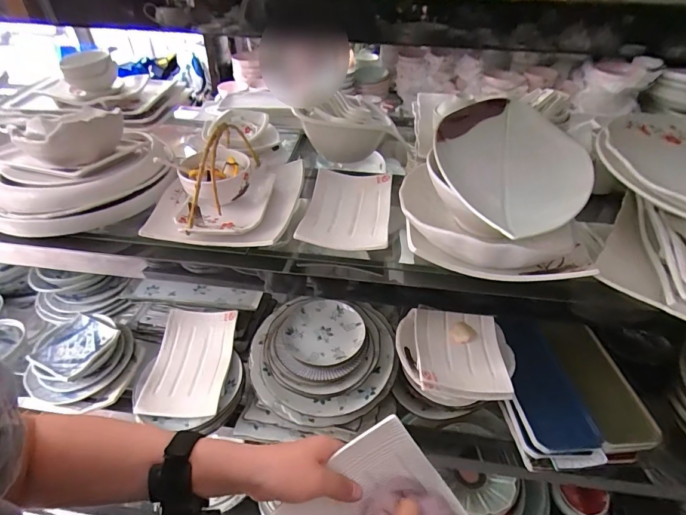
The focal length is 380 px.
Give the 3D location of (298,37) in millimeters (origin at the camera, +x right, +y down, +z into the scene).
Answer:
(-241, -1180, 2048)

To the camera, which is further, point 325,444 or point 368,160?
point 368,160

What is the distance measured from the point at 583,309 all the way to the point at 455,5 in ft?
2.949

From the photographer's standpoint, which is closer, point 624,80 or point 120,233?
point 120,233

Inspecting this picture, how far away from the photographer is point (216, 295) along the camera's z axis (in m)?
0.853

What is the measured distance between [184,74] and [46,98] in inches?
69.59

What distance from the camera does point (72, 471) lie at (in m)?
0.317

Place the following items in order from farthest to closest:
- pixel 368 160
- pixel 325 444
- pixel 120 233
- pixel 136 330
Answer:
1. pixel 368 160
2. pixel 136 330
3. pixel 120 233
4. pixel 325 444

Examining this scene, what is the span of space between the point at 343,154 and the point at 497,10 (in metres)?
0.784

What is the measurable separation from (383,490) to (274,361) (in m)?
0.366

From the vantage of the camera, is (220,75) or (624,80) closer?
(624,80)

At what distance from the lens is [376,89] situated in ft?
6.733

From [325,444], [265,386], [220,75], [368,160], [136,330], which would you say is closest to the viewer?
[325,444]

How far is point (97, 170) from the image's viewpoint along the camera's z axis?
635 millimetres

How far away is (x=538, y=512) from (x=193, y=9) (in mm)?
1632

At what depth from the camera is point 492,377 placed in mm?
608

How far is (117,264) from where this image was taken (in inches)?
25.20

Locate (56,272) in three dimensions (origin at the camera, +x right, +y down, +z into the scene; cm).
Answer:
(-66.7, 3.6, 88.6)

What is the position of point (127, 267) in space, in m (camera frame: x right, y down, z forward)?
(-0.362, 0.018, 0.639)

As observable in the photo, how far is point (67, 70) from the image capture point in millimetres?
929

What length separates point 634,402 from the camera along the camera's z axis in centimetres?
64.8

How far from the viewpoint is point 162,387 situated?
2.413 ft

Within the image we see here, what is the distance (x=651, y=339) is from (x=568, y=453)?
0.340 meters
